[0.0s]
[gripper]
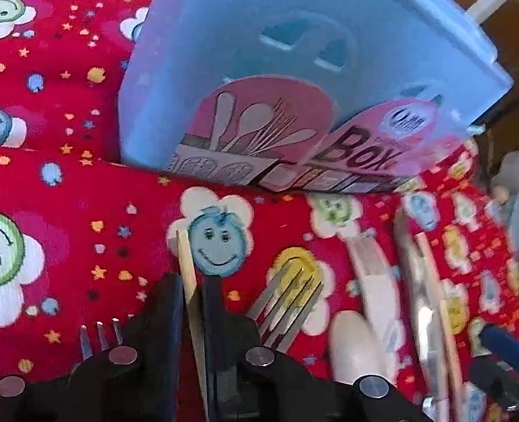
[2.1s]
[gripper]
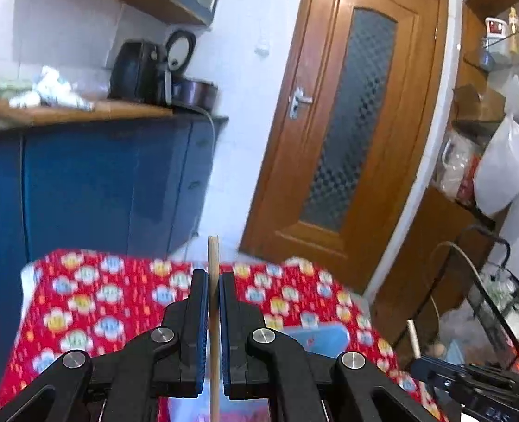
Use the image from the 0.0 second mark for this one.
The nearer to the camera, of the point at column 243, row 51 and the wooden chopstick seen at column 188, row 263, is the point at column 243, row 51.
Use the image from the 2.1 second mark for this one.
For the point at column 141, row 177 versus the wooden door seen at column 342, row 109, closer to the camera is the point at column 141, row 177.
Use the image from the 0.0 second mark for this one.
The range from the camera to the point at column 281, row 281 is 15.1 cm.
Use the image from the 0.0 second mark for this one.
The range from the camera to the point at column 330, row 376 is 14.6 cm.
